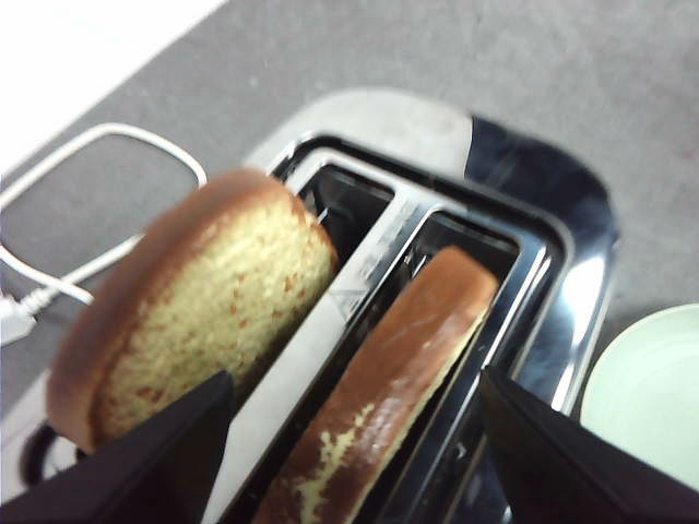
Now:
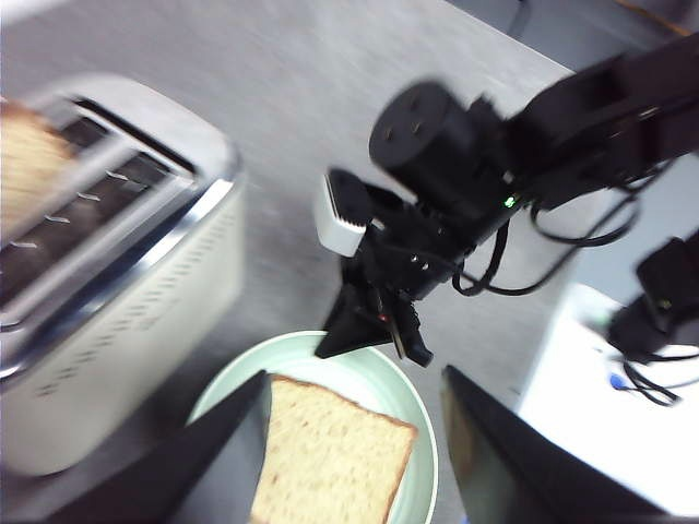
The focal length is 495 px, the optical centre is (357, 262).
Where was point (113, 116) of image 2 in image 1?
[373, 155]
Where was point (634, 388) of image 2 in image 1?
out of view
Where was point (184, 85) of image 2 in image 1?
[370, 81]
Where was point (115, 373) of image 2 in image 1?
out of view
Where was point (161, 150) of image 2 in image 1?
[472, 200]
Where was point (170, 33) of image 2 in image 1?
[337, 19]
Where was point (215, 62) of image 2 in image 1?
[399, 42]
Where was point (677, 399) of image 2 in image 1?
out of view
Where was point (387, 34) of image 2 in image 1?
out of view
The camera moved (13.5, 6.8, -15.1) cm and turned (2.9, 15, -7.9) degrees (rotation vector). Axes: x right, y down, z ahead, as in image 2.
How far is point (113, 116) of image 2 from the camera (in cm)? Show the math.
Same point in image 1: (373, 155)
Lens distortion: small
Corrected for the turn = (373, 155) rotated by (-2.9, -15, 7.9) degrees = (256, 173)
Shift in x = 256 - 113 = 143 px
Pixels from centre = 256 - 357 = -101 px
Depth = (focal length · move right - pixels from centre · move ahead) / shift = (495 · 13.5 - (-101) · (-15.1)) / 143 = (6682.5 - 1525.1) / 143 = 5157.4 / 143 = 36.1 cm
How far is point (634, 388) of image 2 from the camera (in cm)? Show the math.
Same point in image 1: out of view, so can't triangulate
Depth by eye ≈ 53.7 cm
